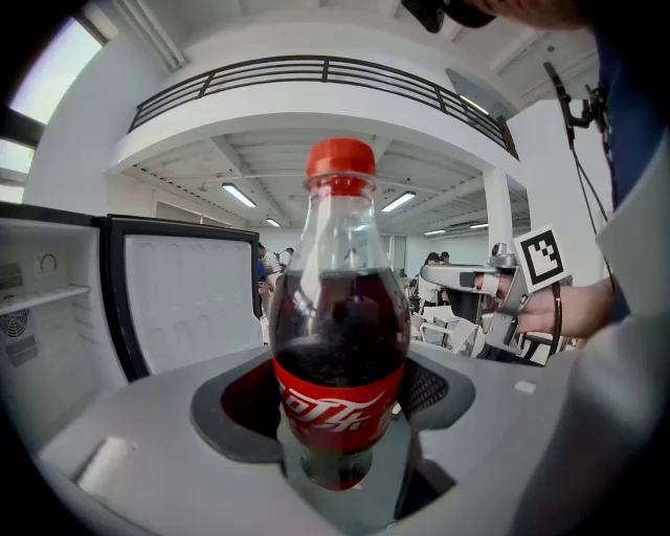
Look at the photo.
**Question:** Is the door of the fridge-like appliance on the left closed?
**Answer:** No, its door is standing open.

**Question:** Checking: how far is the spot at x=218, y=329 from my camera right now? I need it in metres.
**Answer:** 0.36

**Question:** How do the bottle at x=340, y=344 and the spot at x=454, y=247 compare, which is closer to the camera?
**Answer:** bottle at x=340, y=344

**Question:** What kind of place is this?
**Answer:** It is a large white indoor room with a railed balcony above and long ceiling lights.

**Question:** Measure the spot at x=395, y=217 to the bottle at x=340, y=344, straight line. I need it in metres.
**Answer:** 4.83

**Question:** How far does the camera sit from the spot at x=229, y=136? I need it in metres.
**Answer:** 1.35

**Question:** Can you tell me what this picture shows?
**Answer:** A fisheye view shows a red-capped bottle of dark soda close to the camera at a gripper, with an open fridge-like appliance on the left, a person's hand by a device with a black-and-white marker on the right, and people in the background of a white room.

